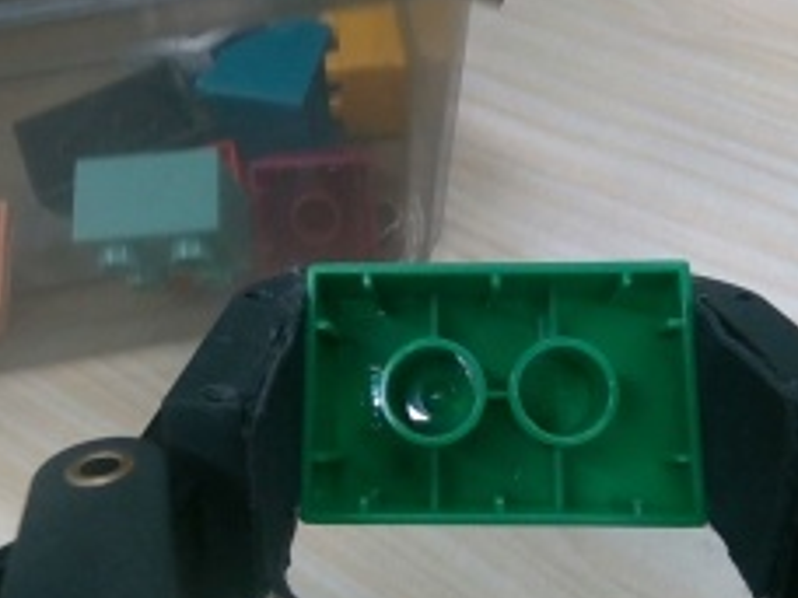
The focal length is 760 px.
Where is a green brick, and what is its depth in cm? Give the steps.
Location: (502, 393)
Endpoints: (498, 264), (498, 522)
Span in pixels = 522 - 264 = 258 px
Real span ≈ 2.9 cm
Distance from the camera = focal length · real span / span in pixels = 760 · 2.9 / 258 = 8.5 cm
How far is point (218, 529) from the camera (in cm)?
7.2
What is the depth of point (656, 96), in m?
0.251
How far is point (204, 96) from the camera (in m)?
0.126
